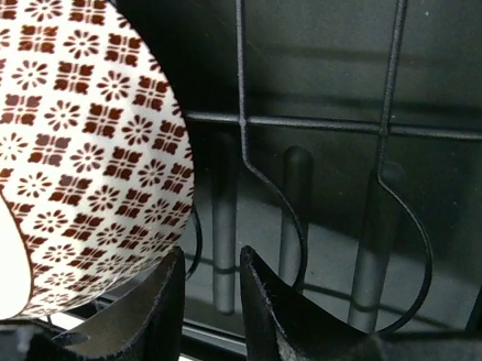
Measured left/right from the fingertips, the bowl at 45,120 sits 0.04 meters left.
